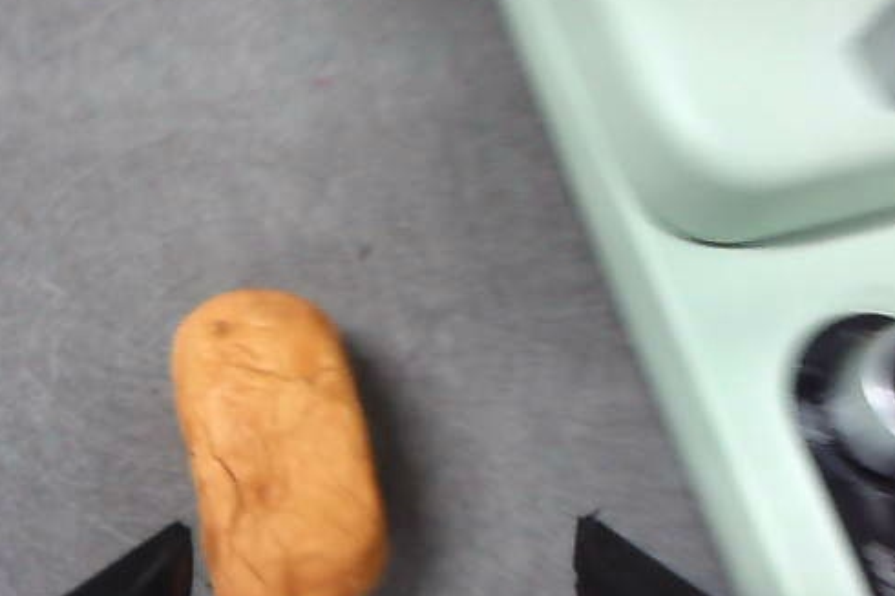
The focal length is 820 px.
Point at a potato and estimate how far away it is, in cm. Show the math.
Position in the image: (267, 403)
Edge pixels: (195, 475), (367, 442)
Apparent size = sqrt((367 - 195)**2 + (475 - 442)**2) = 175 px
Physical size ~ 4.3 cm
Depth = focal length * physical size / apparent size = 820 * 4.3 / 175 = 20.1 cm
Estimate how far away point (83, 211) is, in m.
0.275
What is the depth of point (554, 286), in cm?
27.4
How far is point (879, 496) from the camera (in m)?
0.194
